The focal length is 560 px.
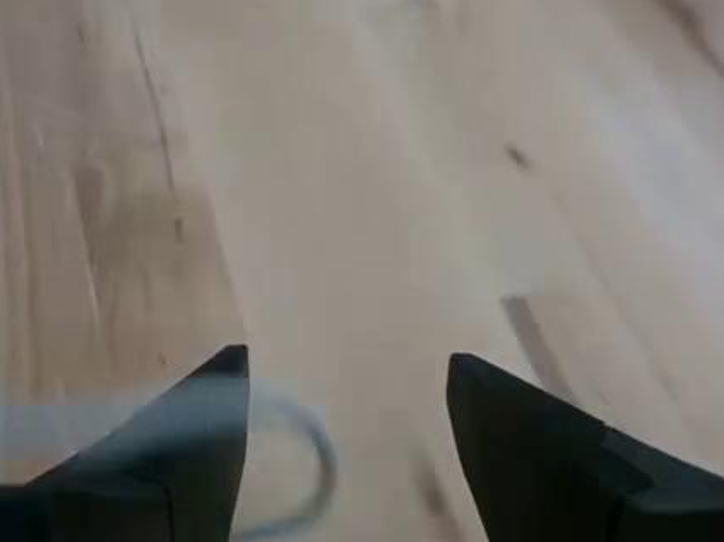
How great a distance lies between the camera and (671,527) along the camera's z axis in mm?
55

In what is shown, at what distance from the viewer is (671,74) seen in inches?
11.30

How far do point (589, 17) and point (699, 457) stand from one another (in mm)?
213

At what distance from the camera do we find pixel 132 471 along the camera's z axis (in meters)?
0.06

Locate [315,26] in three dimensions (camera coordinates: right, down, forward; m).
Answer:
(-0.021, -0.109, 0.247)

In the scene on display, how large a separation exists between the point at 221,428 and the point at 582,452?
0.156ft

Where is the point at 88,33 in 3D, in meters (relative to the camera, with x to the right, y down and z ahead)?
(-0.112, -0.098, 0.216)

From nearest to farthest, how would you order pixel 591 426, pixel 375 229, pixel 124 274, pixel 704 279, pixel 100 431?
pixel 591 426, pixel 100 431, pixel 124 274, pixel 375 229, pixel 704 279

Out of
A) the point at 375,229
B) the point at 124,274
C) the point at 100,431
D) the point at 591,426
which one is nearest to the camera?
the point at 591,426

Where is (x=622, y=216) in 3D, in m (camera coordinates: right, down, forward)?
(0.104, -0.022, 0.237)

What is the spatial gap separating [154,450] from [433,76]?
22.2 centimetres

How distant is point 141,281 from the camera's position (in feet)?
0.58

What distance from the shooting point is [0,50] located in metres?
0.20

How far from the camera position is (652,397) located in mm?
203

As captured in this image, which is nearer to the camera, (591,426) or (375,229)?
(591,426)

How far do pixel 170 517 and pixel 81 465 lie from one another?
0.01 m

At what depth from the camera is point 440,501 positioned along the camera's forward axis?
0.554 feet

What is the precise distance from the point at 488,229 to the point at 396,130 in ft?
0.18

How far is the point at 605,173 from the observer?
9.70 inches

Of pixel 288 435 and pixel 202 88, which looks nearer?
pixel 288 435

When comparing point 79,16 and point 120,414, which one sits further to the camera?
point 79,16

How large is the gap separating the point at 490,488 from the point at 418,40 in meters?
0.22

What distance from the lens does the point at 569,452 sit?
70mm
